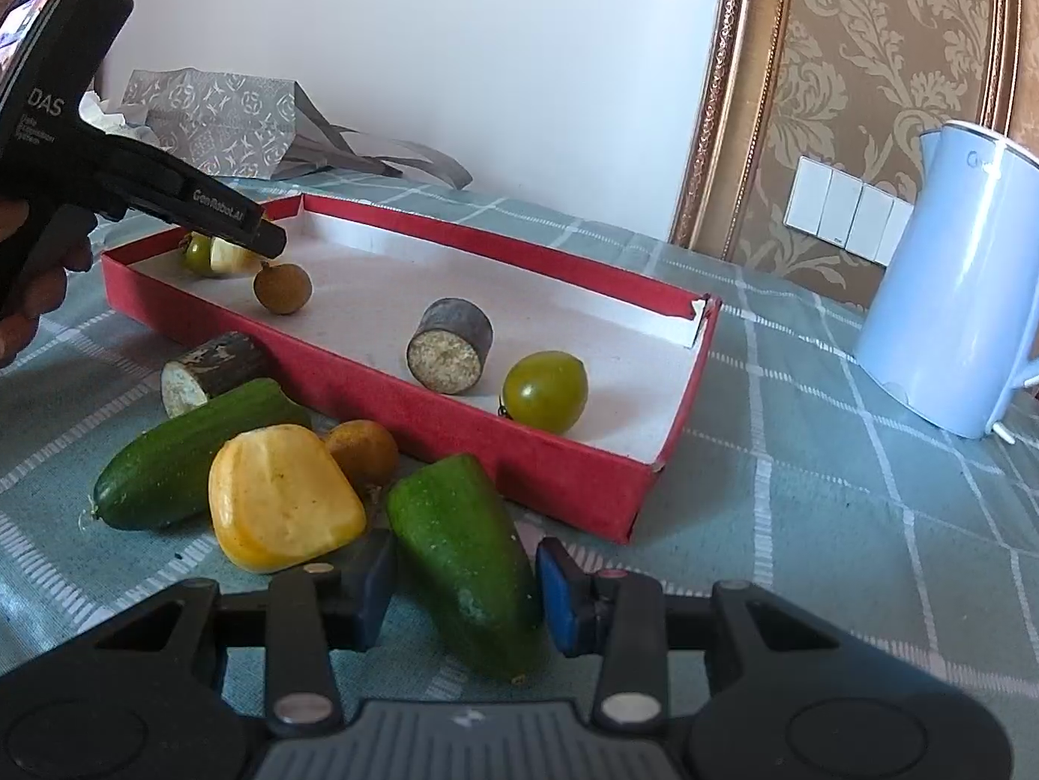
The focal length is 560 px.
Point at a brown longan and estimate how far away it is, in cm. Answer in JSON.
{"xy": [282, 288], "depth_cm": 28.0}
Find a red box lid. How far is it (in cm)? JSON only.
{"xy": [559, 463], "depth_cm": 17.7}
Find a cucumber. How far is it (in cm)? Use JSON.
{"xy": [184, 455], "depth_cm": 16.0}
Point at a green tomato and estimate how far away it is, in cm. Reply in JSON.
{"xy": [197, 254], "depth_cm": 31.0}
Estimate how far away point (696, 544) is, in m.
0.194
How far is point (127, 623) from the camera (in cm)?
7.1
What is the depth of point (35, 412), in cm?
20.1
